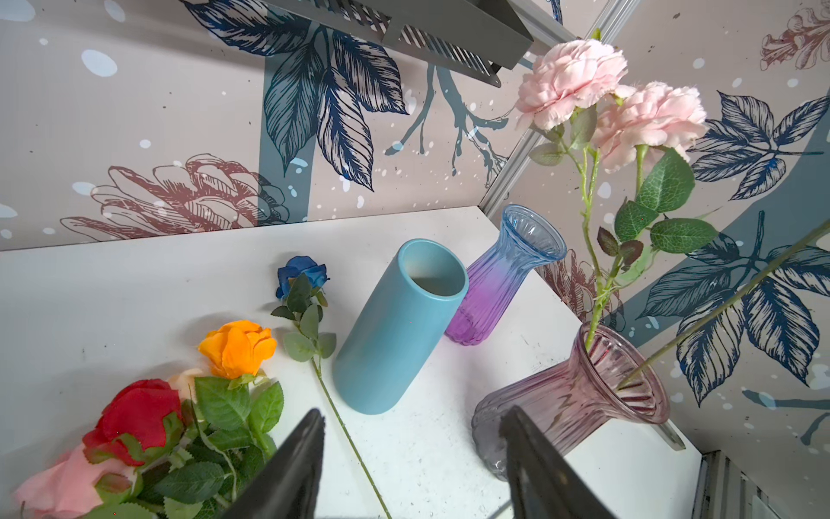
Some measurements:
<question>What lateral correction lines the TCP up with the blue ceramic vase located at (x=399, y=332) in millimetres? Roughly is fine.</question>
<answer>10 to the left</answer>
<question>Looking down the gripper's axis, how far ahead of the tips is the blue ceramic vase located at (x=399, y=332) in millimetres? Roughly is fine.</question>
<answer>147</answer>
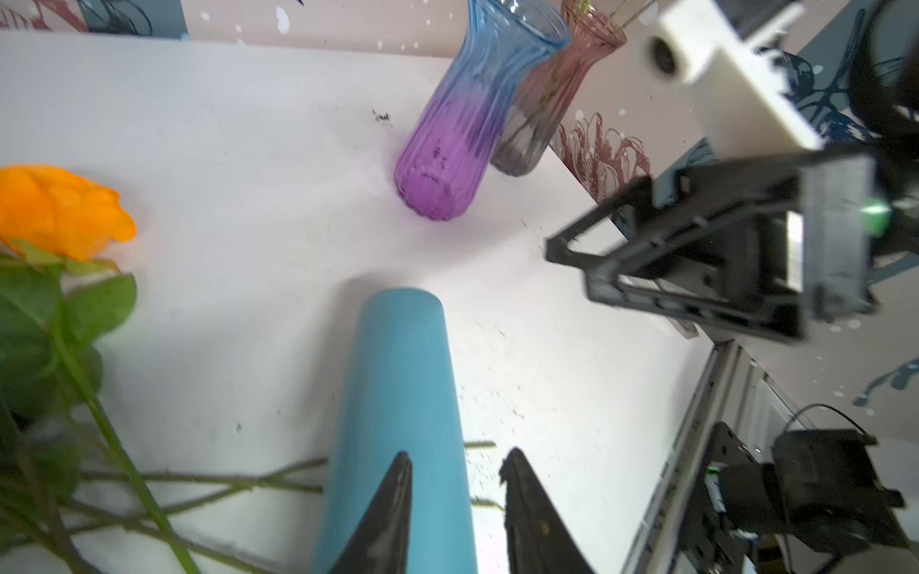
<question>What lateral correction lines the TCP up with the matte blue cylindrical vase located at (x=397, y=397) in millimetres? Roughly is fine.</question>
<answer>36 to the left</answer>
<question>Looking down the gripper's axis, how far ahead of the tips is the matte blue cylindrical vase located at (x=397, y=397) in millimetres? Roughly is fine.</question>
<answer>89</answer>
